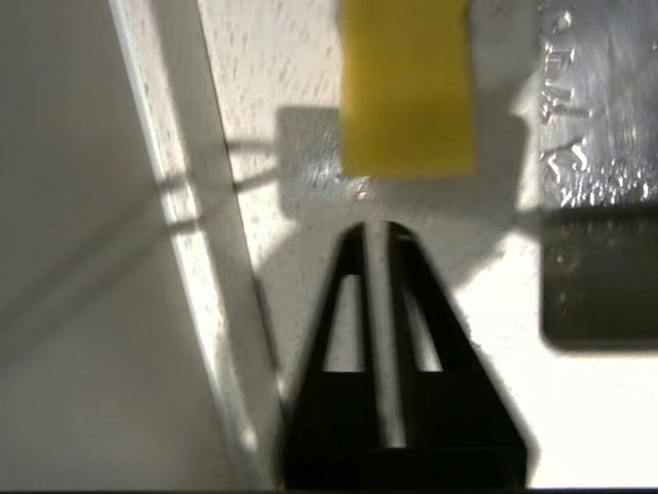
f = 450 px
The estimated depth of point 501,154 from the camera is 8.2 in.
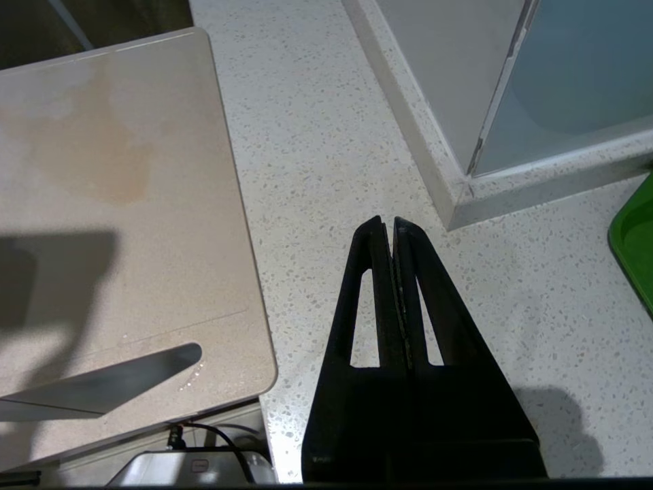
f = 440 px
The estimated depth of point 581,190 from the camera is 14.2 in.
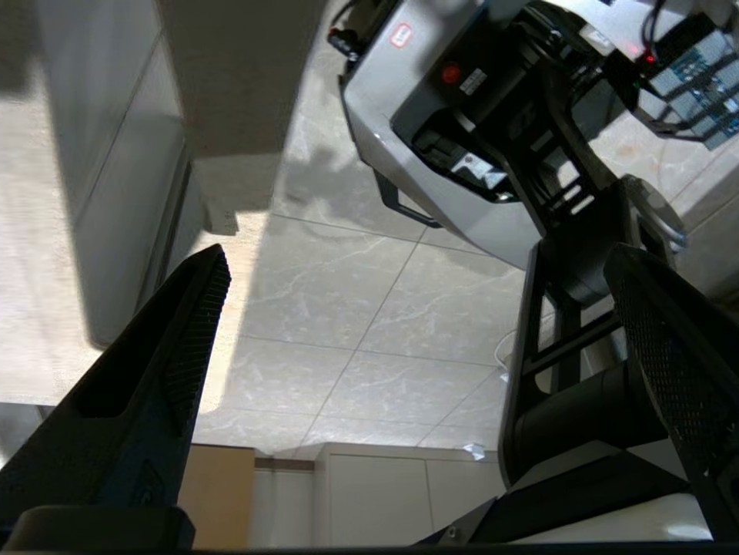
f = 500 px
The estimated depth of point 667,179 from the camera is 47.6 in.
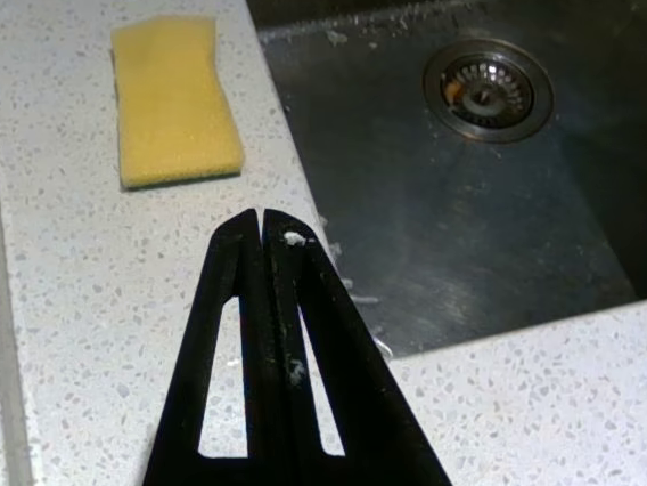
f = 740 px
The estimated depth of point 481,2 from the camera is 30.0 in.
